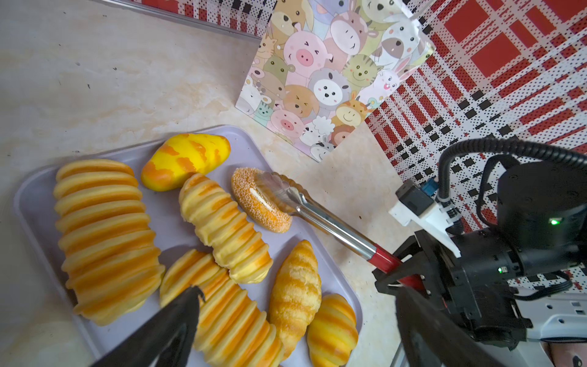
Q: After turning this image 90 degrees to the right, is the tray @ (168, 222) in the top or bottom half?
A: Top
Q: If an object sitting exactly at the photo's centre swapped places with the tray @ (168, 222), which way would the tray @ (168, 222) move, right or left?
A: Right
